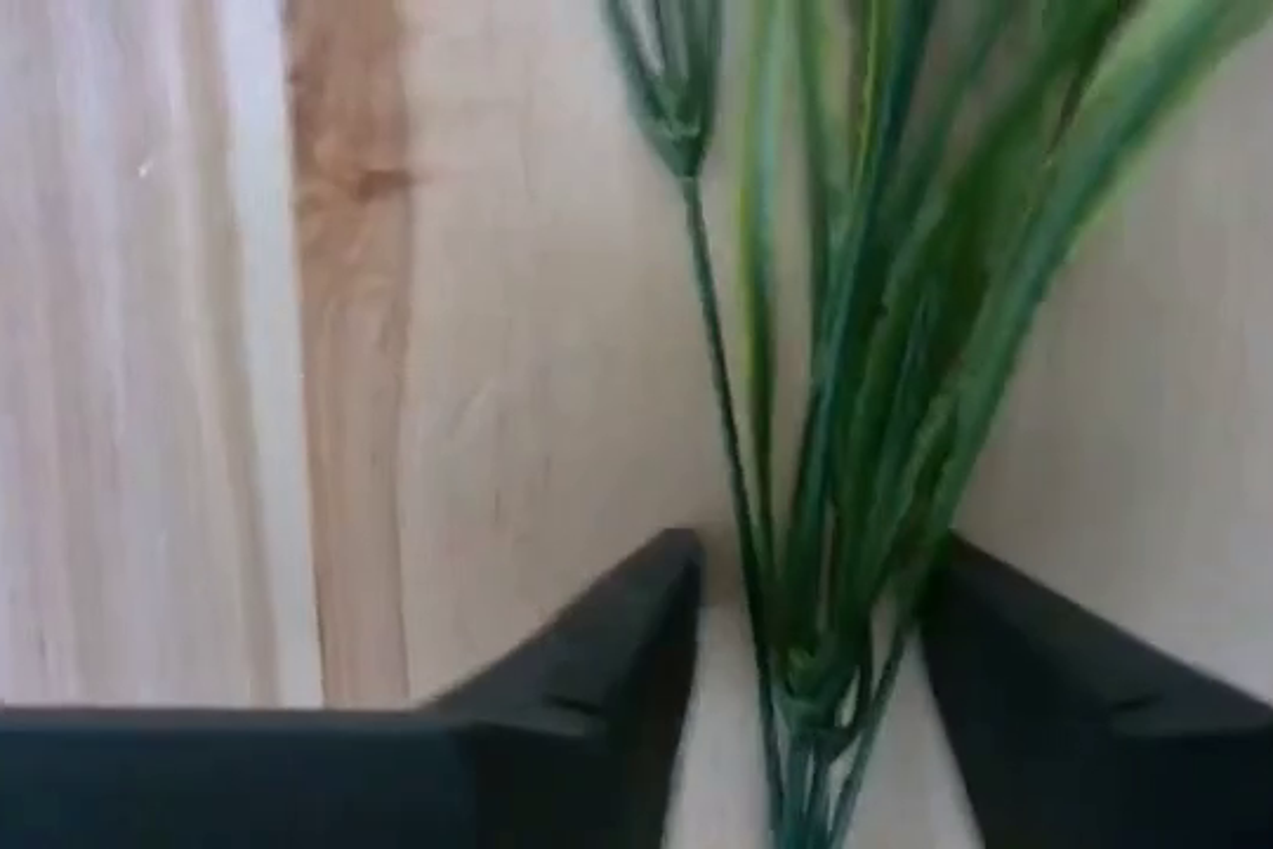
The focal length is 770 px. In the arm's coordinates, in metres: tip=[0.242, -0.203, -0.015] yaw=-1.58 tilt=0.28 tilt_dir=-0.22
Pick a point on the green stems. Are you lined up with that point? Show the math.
Green stems: pixel (809, 543)
Where the gripper would land: (816, 564)
Error right in the image ≈ -0.002 m
Error up in the image ≈ 0.004 m
Image right, in the arm's axes = (cos(yaw), sin(yaw)) = (cos(-1.58), sin(-1.58)) = (-0.009, -1.000)
Image up, in the arm's axes = (-sin(yaw), cos(yaw)) = (1.000, -0.009)
Move = error right · image right + error up · image up = -0.002 · (-0.009, -1.000) + 0.004 · (1.000, -0.009) = (0.004, 0.002) m
Goal = tip + move = (0.242, -0.203) + (0.004, 0.002) = (0.246, -0.201) m
Distance to move = √(0.004² + 0.002²) = 0.004 m
Lined up (within 0.02 m)? 0.004 < 0.02, so yes
